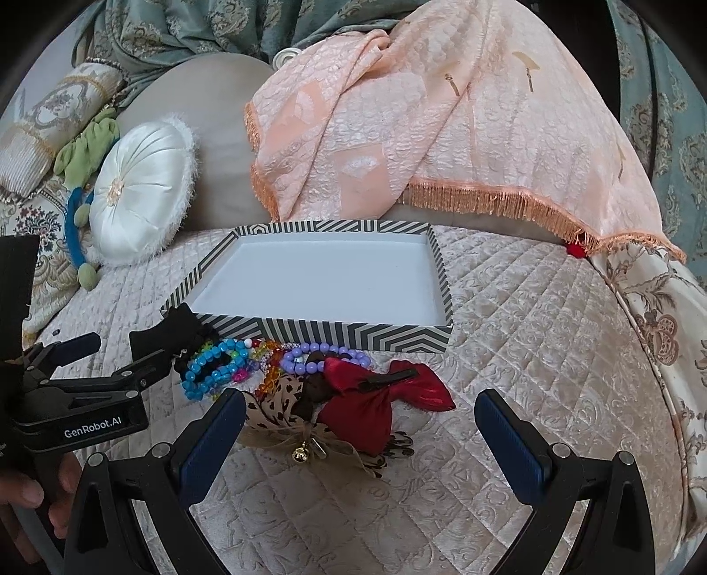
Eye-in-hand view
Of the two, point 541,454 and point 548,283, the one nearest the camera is point 541,454.
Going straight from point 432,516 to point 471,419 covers 8.5 centimetres.
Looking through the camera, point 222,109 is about 42.9 centimetres away.
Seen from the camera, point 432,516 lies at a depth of 13.8 centimetres.
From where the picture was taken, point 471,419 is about 19.4 centimetres away.
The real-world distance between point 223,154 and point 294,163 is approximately 20.2 centimetres.
